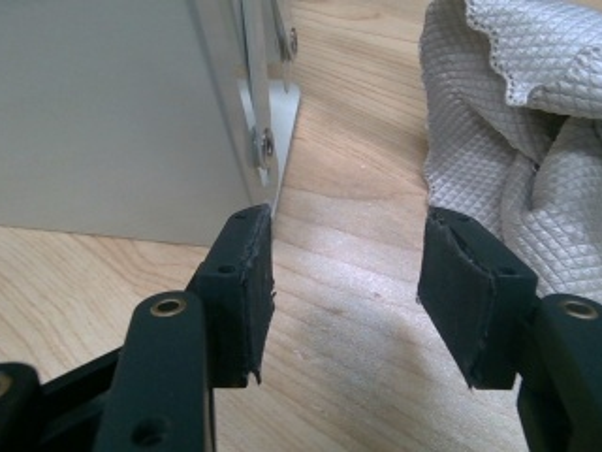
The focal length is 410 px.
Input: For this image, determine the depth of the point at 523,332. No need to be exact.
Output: about 71 mm
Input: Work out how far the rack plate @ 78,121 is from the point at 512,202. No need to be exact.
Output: about 124 mm
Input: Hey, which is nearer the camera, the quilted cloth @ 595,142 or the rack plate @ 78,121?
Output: the rack plate
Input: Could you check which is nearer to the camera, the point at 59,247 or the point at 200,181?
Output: the point at 200,181
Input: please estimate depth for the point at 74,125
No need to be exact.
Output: about 93 mm
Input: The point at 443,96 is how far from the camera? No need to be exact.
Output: about 151 mm
